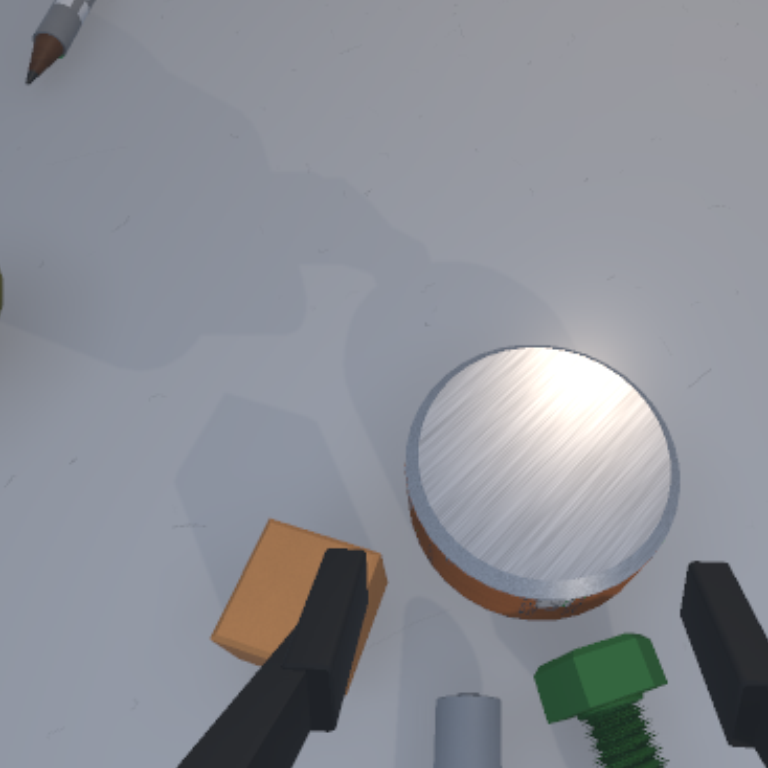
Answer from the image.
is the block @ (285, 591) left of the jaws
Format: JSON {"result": true}
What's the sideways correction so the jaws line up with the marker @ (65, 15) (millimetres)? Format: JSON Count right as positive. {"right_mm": -234}
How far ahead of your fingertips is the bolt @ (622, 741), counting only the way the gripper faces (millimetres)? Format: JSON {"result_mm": 13}
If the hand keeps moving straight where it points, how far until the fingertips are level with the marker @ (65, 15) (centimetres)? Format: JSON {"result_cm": 27.2}
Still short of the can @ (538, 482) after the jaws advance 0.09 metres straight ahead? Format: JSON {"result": false}
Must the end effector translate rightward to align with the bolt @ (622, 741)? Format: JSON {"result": true}
